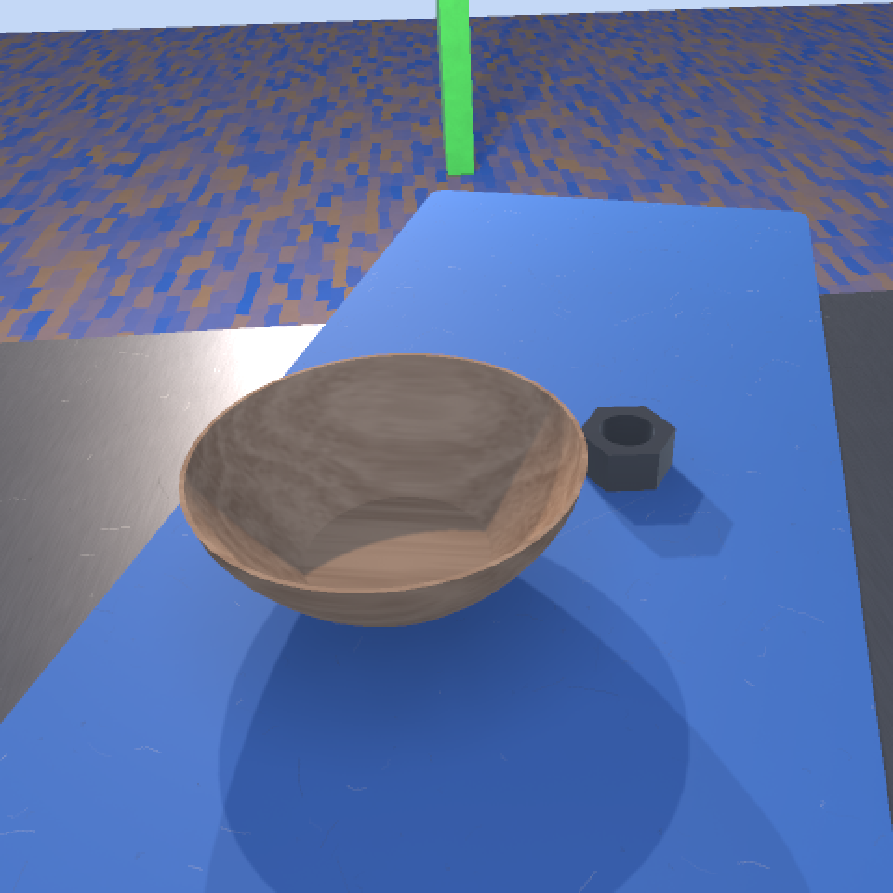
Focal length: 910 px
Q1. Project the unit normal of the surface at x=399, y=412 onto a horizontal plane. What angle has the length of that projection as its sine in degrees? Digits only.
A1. 55

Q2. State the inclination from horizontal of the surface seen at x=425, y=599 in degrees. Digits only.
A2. 69

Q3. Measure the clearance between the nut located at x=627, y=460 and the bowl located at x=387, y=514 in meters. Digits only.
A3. 0.033

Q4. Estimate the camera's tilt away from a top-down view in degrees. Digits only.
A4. 55

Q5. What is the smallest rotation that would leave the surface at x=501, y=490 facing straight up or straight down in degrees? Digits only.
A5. 47

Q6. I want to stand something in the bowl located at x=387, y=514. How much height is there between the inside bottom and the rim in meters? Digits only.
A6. 0.042

